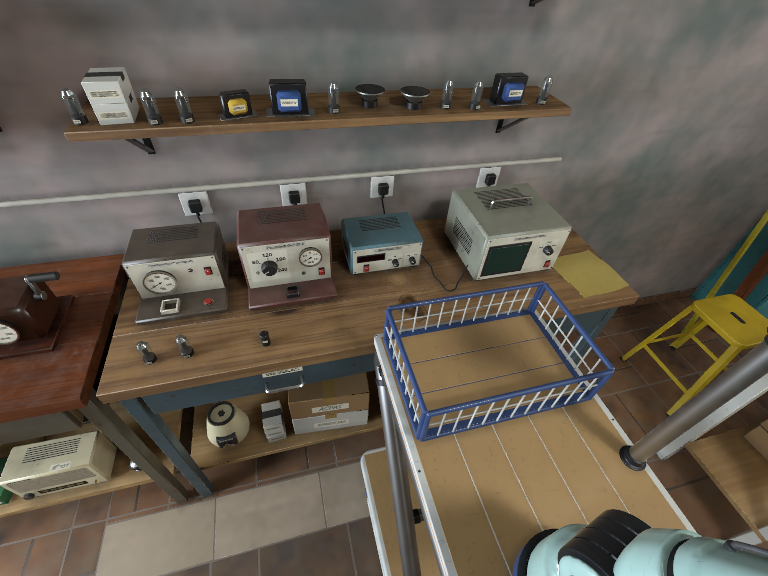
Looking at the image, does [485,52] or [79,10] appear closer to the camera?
[79,10]

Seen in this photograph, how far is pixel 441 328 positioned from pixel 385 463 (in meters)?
0.846

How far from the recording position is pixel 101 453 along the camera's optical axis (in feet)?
4.504

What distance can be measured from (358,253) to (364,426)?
2.654 ft

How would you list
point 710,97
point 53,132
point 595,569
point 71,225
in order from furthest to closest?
point 710,97, point 71,225, point 53,132, point 595,569

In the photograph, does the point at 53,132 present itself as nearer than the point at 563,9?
Yes

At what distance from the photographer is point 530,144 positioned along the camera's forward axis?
1.411m

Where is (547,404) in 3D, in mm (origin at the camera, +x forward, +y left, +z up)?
(855, -365, -260)

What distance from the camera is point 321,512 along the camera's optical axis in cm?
154.7

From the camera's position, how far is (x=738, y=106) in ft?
5.066

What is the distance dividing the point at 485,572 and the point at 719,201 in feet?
7.296

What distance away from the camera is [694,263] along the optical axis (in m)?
2.320

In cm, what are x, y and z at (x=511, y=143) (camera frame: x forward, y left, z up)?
(138.6, -46.2, 52.4)

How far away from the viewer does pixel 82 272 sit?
120.4cm

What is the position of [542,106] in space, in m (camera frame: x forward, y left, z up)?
(1.117, -0.463, 0.530)

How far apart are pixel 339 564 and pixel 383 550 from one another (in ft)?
0.691

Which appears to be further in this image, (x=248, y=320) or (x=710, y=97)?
(x=710, y=97)

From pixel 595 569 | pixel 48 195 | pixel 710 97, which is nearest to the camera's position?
pixel 595 569

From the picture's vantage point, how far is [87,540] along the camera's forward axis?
1438mm

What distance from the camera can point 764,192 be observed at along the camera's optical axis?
199.9cm

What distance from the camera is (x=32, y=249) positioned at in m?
1.200

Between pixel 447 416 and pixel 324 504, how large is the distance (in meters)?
1.040

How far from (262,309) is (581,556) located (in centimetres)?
93.8
